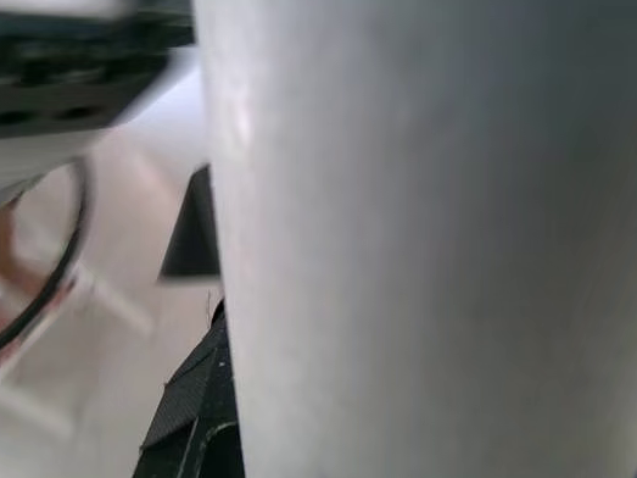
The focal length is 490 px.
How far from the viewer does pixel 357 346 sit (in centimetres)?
4.9

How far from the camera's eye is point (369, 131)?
1.58 inches

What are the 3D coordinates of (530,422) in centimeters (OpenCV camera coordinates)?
(2.2, 1.9, 5.2)

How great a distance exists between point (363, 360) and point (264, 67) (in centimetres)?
2.9

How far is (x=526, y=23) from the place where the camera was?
3.5 centimetres

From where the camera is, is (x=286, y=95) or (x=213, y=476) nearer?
(x=286, y=95)

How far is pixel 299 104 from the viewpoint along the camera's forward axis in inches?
1.66

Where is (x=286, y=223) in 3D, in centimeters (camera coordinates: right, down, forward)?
(-0.3, -0.1, 4.8)

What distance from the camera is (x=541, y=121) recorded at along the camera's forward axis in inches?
1.45

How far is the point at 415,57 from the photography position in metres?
0.04

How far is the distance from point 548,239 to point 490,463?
0.03m

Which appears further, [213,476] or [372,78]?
[213,476]

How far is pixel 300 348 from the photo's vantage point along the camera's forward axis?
5.3cm

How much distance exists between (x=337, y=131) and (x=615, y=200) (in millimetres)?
24

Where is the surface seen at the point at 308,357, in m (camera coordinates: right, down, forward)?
(-0.001, 0.012, 0.053)

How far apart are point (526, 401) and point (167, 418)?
0.05 m

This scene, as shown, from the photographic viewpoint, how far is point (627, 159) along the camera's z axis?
0.04 m

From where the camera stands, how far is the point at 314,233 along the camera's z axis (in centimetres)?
4.6
